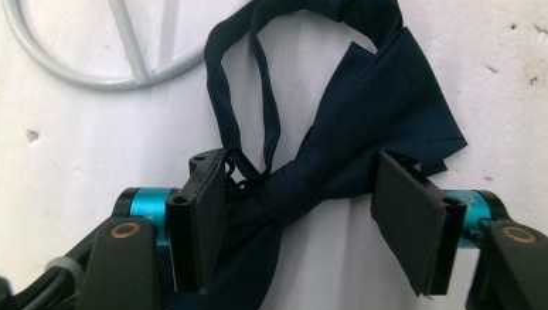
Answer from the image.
Estimate the camera's range to the surface at <356, 67>. Give it in cm. Number only. 9.8
Which is at less depth: the surface at <528, 145> or the surface at <84, 139>? surface at <528, 145>
Work out how far the surface at <81, 203> is from the camera's viewpoint. Give it in cm. Number only. 13.3
Tell me how far into the scene the surface at <511, 122> sits, measured from the camera. Give it in cm. Number only. 10.7
how far away is the surface at <231, 198> from the camera in this shot
Give it in cm. Number only. 9.7
